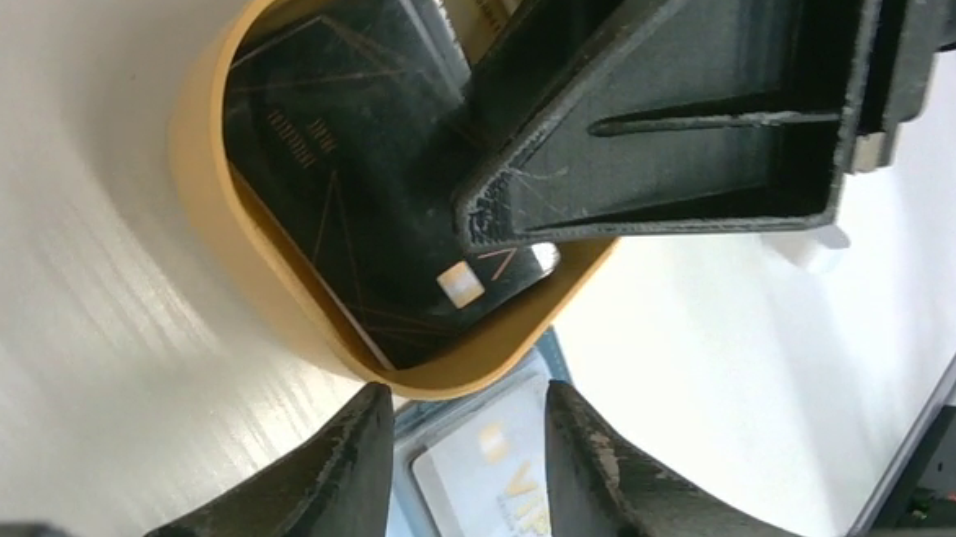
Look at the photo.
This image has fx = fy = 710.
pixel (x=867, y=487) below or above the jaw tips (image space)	Below
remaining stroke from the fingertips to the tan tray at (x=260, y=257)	1.4 centimetres
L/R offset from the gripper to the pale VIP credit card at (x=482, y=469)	0.4 centimetres right
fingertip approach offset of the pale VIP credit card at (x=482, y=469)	1.8 centimetres
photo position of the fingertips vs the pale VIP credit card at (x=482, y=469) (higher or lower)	Higher
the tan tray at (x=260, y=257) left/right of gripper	Left
